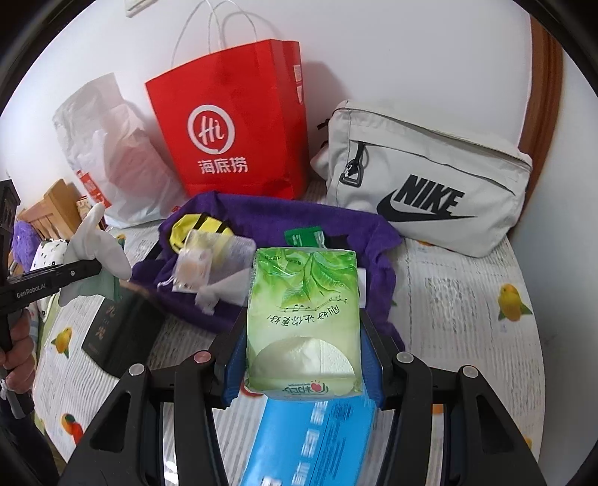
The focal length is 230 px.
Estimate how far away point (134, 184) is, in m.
0.324
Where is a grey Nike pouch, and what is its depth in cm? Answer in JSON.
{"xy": [447, 184], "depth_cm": 24.8}
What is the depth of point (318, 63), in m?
0.292
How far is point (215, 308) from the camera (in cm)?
26.6
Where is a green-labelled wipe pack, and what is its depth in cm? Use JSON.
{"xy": [304, 353], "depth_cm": 9.3}
